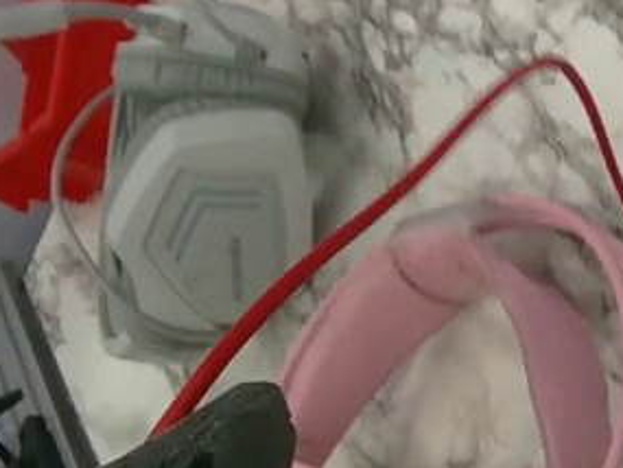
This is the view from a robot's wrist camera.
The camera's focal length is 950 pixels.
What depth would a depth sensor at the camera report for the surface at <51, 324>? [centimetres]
75.5 centimeters.
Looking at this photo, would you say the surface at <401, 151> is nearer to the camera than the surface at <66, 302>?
yep
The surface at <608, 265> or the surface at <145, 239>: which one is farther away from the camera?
The surface at <145, 239> is deeper.
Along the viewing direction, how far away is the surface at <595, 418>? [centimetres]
Around 28.9 centimeters.
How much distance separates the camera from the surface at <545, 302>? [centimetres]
Roughly 30.8 centimeters from the viewpoint.
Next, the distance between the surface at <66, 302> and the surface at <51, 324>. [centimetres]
Around 2.7 centimeters.
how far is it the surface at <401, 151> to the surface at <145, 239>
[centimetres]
roughly 12.0 centimeters
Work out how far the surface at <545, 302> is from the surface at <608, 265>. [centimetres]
Estimated: 2.5 centimeters.
